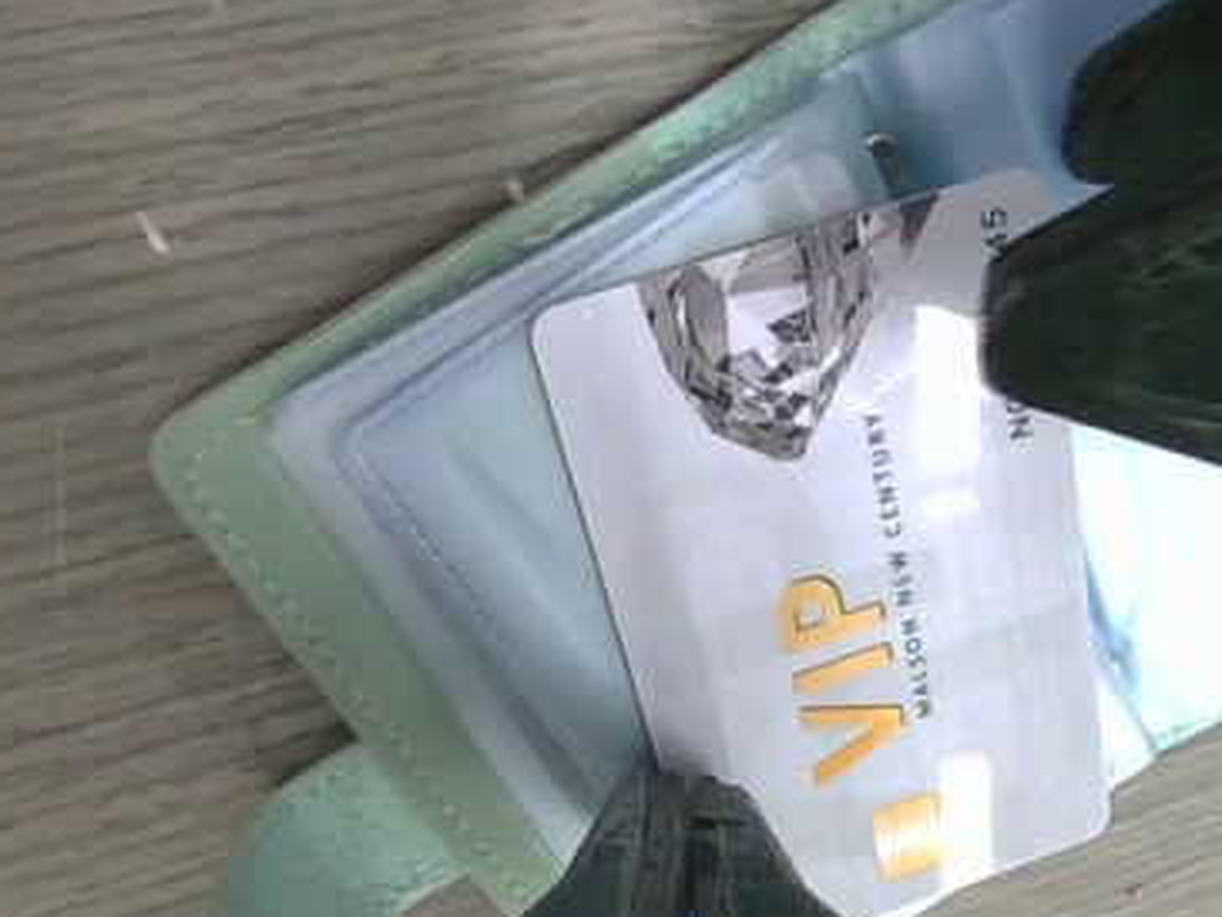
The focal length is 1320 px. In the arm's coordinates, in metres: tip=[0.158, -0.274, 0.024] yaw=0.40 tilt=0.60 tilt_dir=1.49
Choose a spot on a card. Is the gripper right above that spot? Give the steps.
Card: pixel (834, 532)
Going straight down, the gripper lands at: (654, 763)
Error right in the image ≈ 0.015 m
Error up in the image ≈ 0.031 m
Image right, in the arm's axes = (cos(yaw), sin(yaw)) = (cos(0.40), sin(0.40)) = (0.921, 0.389)
Image up, in the arm's axes = (-sin(yaw), cos(yaw)) = (-0.389, 0.921)
Move = error right × image right + error up × image up = 0.015 × (0.921, 0.389) + 0.031 × (-0.389, 0.921) = (0.002, 0.034) m
Goal = tip + move = (0.158, -0.274) + (0.002, 0.034) = (0.160, -0.240) m
Distance to move = √(0.002² + 0.034²) = 0.034 m
Lined up (within 0.02 m)? 0.034 ≥ 0.02, so no
